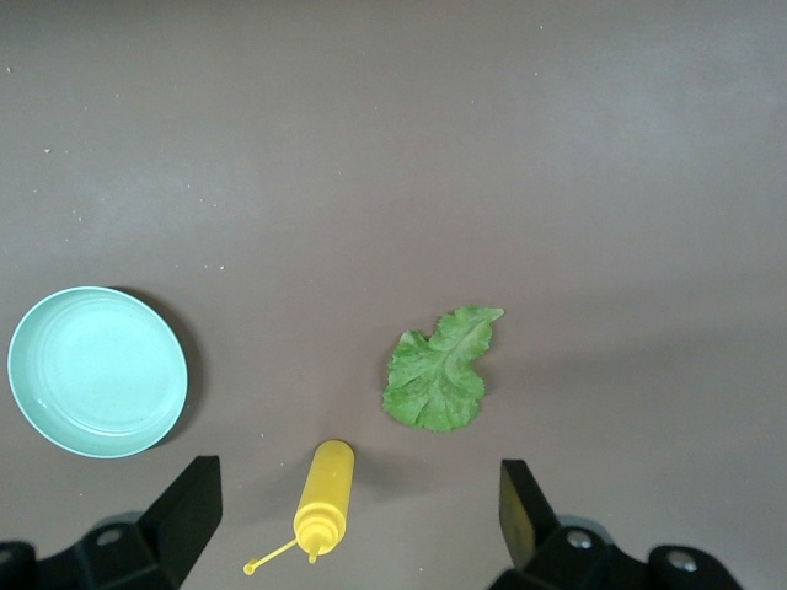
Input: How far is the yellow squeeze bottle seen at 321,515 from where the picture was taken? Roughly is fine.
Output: Roughly 42 cm from the viewpoint.
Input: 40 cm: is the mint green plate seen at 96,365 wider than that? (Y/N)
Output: N
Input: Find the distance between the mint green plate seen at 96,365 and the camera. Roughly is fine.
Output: Roughly 54 cm from the viewpoint.
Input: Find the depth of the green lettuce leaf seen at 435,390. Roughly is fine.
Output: 54 cm, roughly.
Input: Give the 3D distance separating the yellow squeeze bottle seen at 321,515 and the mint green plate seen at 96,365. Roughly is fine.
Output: Straight line: 33 cm.
